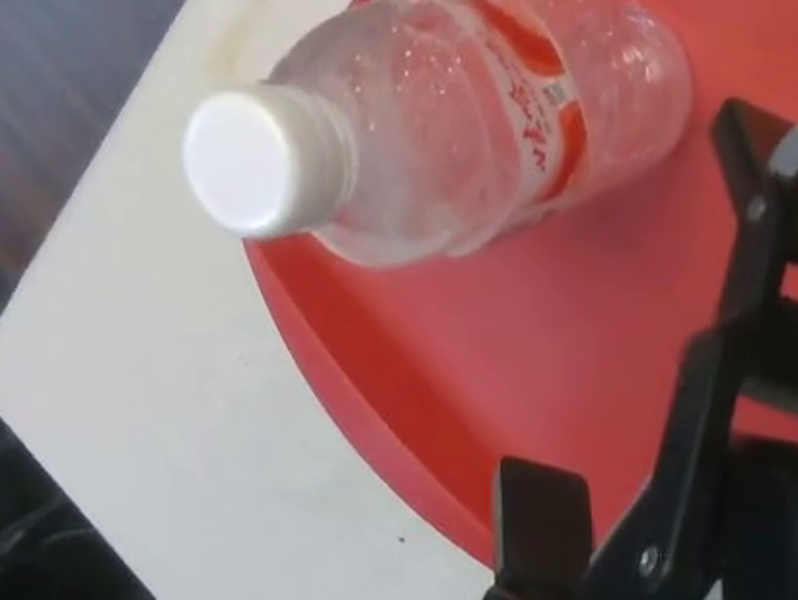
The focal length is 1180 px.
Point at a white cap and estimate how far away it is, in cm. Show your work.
Pixel: (267, 149)
Edge pixels: (183, 160), (353, 160)
Apparent size = 353 - 183 = 170 px
Real size ≈ 3.7 cm
Distance = focal length * real size / apparent size = 1180 * 3.7 / 170 = 25.7 cm
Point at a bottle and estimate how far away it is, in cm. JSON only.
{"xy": [431, 123], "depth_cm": 28.3}
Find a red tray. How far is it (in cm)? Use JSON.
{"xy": [444, 373], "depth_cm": 52.6}
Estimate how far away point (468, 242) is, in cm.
31.4
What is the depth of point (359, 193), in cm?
27.6
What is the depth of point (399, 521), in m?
0.570
